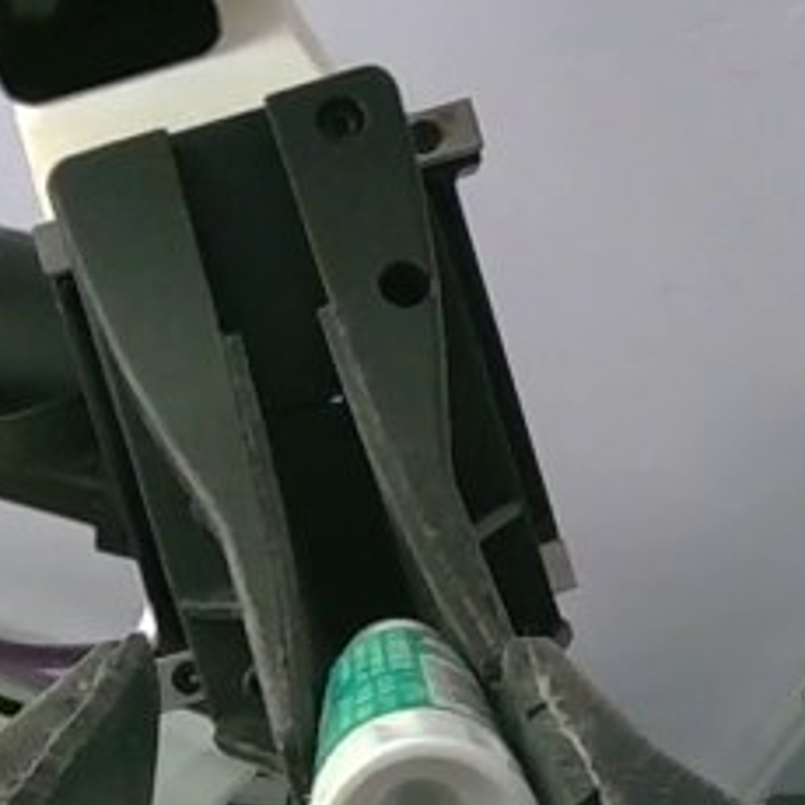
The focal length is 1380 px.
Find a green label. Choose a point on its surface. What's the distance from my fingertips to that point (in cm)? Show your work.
Where the fingertips would meet: at (324, 666), depth ≈ 14.9 cm
Green label: at (393, 670), depth ≈ 13.9 cm
Forward = object depth − fingertip depth = 13.9 − 14.9 = -1.0 cm
Right of the fingertips ≈ 0.7 cm
Down from the fingertips ≈ -0.1 cm
Straight-line distance = √(forward² + right² + down²) = √((-1.0)² + 0.7² + (-0.1)²) = 1.2 cm
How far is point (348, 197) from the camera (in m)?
0.213
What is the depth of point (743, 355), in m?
0.716
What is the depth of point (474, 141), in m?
0.238
